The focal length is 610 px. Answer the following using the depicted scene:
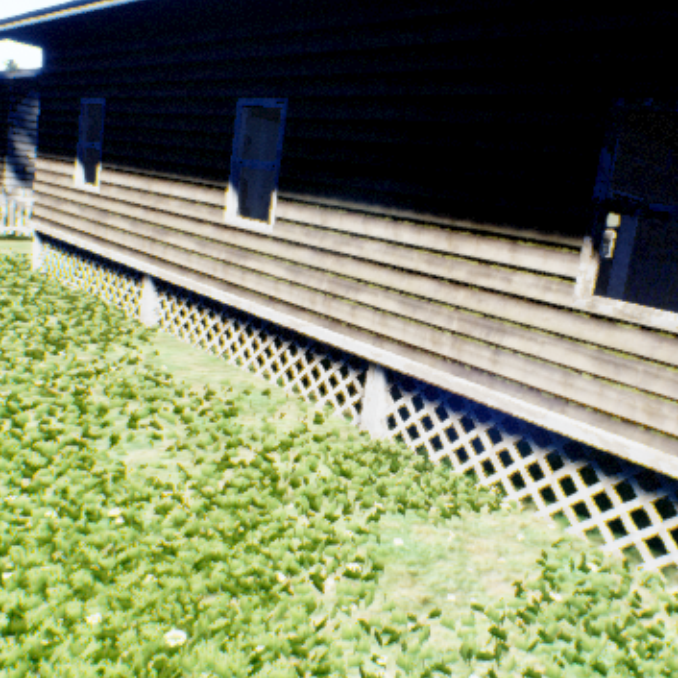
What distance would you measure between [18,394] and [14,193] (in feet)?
41.5

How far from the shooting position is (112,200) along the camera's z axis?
34.9ft

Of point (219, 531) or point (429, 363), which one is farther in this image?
point (429, 363)

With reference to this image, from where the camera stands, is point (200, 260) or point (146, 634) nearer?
point (146, 634)

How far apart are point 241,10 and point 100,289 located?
594cm

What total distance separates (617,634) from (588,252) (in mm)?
2625

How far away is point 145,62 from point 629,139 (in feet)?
24.6

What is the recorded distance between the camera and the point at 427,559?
4.40m

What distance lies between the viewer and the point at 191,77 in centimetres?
866

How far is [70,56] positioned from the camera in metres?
11.7

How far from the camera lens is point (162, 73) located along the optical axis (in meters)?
9.24

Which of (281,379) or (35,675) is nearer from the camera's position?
(35,675)

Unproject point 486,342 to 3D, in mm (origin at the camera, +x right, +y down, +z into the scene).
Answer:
(1319, 20, 5307)

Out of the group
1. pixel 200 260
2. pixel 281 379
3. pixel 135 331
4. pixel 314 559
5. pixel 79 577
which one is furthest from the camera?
pixel 135 331

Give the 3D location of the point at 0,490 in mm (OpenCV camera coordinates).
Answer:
(-2346, 1046, 4699)

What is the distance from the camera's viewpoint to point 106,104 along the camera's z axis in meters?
10.6

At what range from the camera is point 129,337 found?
29.6 feet

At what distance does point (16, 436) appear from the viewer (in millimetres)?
5584

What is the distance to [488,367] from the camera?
17.4 ft

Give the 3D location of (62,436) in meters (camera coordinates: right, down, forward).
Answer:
(-2.38, 0.83, 5.75)

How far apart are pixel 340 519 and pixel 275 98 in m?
4.96

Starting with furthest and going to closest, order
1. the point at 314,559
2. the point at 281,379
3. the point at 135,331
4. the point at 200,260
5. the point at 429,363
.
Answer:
the point at 135,331 → the point at 200,260 → the point at 281,379 → the point at 429,363 → the point at 314,559

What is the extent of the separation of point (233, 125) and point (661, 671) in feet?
23.7
